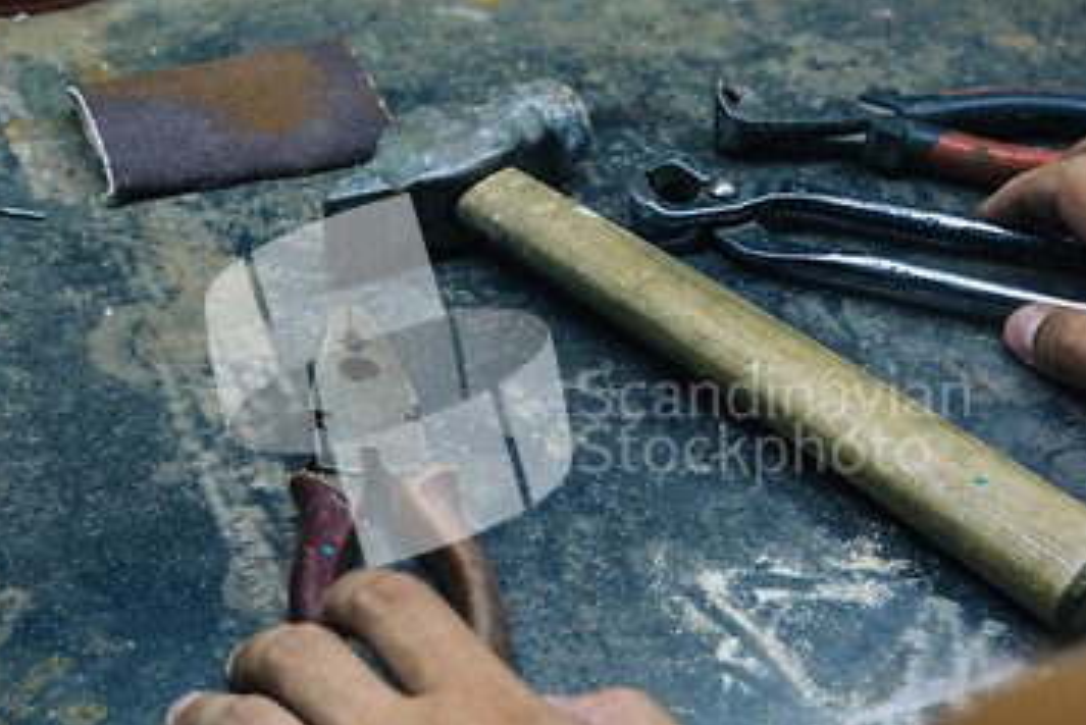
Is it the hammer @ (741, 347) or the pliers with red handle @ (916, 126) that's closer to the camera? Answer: hammer
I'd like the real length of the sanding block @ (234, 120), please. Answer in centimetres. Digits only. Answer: 11.2
